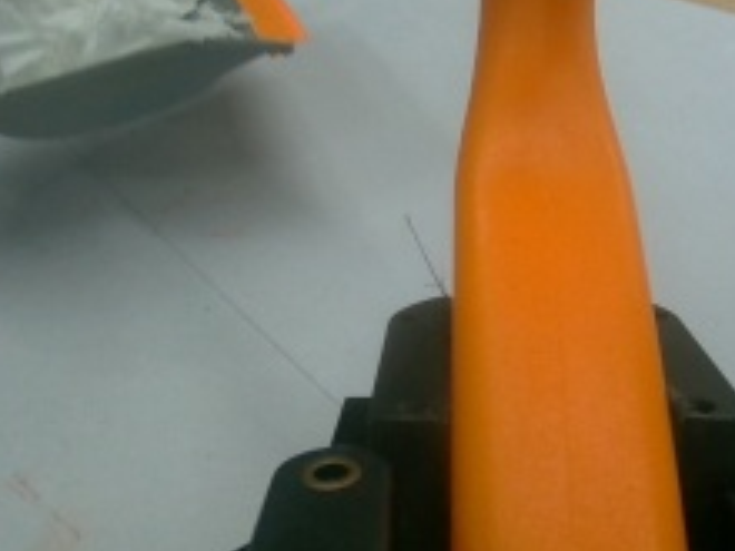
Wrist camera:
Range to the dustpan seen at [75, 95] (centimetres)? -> 29 centimetres
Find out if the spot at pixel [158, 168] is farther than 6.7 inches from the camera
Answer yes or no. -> yes
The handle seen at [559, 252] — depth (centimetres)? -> 8 centimetres
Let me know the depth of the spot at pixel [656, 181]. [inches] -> 12 inches
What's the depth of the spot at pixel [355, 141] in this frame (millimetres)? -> 360 millimetres
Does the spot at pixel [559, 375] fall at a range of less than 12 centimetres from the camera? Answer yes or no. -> yes
